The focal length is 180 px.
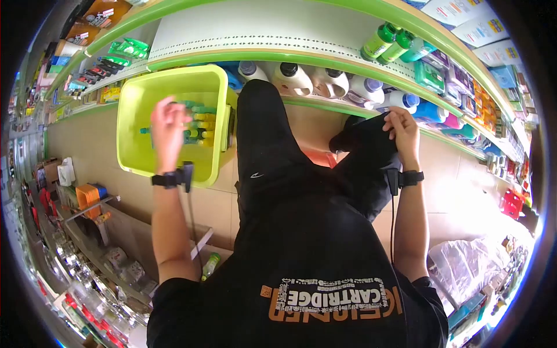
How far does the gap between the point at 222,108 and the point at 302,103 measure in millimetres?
500

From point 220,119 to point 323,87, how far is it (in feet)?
1.44

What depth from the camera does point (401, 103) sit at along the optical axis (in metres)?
0.55

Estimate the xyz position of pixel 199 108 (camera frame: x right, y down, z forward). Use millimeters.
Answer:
(-263, -224, 584)

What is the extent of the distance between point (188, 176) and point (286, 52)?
1.323 ft

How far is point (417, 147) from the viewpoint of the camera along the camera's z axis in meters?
0.32

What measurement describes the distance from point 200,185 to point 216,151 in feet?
0.39

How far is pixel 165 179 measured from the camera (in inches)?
12.74

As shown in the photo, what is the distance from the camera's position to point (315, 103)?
0.80 meters

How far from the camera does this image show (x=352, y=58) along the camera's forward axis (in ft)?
1.25

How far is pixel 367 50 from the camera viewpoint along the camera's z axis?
33.2 cm

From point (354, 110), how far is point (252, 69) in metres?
0.51

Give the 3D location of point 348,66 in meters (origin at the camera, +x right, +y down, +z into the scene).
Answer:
(0.211, -0.287, 0.398)

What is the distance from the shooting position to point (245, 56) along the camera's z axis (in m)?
0.42

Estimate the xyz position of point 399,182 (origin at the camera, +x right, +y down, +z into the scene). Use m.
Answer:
(0.322, 0.031, 0.365)

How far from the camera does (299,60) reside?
0.41m

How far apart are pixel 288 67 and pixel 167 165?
47.2cm

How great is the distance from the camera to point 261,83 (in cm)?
46.3
